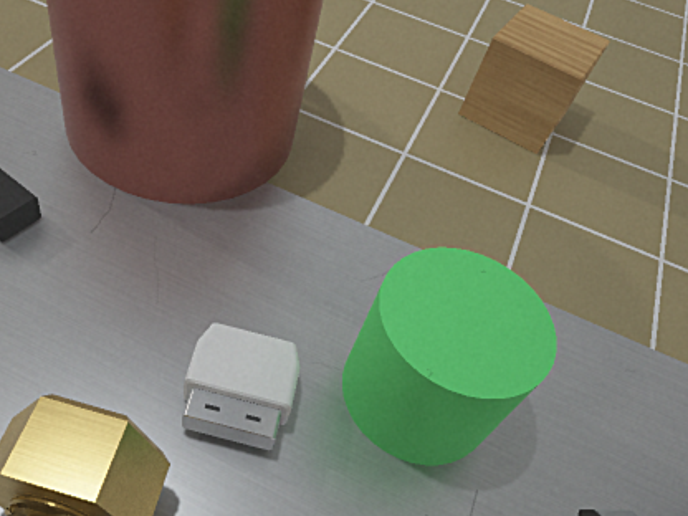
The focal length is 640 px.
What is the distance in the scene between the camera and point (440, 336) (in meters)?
0.143

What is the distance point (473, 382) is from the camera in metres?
0.138

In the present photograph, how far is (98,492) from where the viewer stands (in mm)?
109

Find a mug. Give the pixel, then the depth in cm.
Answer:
(181, 37), 15.6 cm

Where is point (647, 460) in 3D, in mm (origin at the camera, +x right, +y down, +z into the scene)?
(80, 55, 180)

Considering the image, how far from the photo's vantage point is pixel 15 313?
0.161 metres

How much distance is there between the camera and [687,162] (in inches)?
10.92

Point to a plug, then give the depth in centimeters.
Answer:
(240,386), 15.1 centimeters

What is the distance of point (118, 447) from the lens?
11.6 centimetres

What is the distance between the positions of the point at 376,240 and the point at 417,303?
6.4 centimetres

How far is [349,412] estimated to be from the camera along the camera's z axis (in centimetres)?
16.7

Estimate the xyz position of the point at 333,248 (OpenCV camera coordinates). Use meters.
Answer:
(-0.004, -0.003, 0.203)

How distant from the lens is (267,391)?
0.498 ft

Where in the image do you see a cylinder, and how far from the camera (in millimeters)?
(445, 354), 140 millimeters
